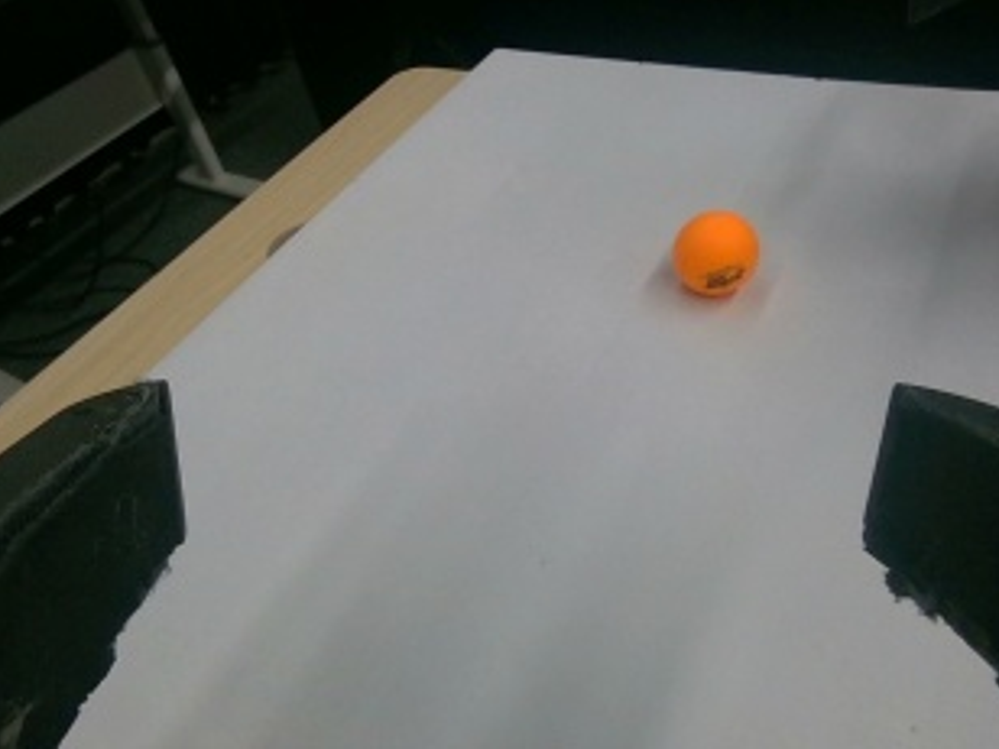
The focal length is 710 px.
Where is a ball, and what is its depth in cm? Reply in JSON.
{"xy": [715, 254], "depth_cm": 32.2}
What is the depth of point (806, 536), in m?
0.256
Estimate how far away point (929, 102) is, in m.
0.427
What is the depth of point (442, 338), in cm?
36.0
